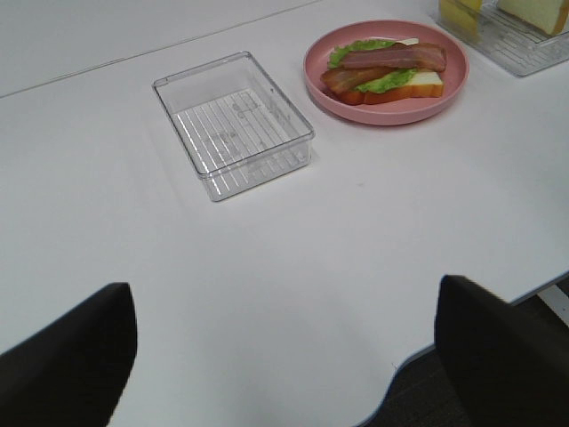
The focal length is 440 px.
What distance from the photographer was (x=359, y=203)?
0.458m

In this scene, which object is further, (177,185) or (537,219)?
(177,185)

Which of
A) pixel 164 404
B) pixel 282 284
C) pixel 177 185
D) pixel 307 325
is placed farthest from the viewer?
pixel 177 185

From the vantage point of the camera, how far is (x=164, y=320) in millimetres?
388

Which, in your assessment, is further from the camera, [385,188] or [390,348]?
[385,188]

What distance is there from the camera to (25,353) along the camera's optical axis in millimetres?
82

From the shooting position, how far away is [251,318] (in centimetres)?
38.2

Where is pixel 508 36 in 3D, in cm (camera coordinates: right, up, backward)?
(32.3, 22.6, -63.5)

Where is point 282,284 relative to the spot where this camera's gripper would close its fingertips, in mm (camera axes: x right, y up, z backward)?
(0, -51, -282)

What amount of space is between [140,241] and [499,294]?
1.115 ft

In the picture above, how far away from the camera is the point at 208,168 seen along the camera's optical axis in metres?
0.510

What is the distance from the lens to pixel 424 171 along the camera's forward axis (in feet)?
1.580

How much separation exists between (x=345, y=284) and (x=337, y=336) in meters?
0.050

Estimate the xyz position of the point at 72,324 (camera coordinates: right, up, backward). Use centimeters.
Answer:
(-4.4, -2.7, -9.3)

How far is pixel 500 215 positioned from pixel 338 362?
22.0cm

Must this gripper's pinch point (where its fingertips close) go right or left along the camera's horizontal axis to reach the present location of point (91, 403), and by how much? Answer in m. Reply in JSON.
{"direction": "left", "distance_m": 0.041}

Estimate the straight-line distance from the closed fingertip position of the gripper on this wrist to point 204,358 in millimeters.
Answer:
271

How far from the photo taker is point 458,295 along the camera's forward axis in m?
0.107

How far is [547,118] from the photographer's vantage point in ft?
1.713

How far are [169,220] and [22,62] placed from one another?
432mm

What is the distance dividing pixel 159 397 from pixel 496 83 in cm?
53.1

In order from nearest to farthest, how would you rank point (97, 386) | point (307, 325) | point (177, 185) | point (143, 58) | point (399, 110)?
1. point (97, 386)
2. point (307, 325)
3. point (177, 185)
4. point (399, 110)
5. point (143, 58)

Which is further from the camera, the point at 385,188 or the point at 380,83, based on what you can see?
the point at 380,83

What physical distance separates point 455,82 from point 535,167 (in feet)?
0.483

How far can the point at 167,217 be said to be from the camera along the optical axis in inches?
18.28

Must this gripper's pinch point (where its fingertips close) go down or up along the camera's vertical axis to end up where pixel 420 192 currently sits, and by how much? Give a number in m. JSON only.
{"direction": "up", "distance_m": 0.033}

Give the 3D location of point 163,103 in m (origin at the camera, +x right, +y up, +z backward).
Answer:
(-0.142, 0.108, -0.524)
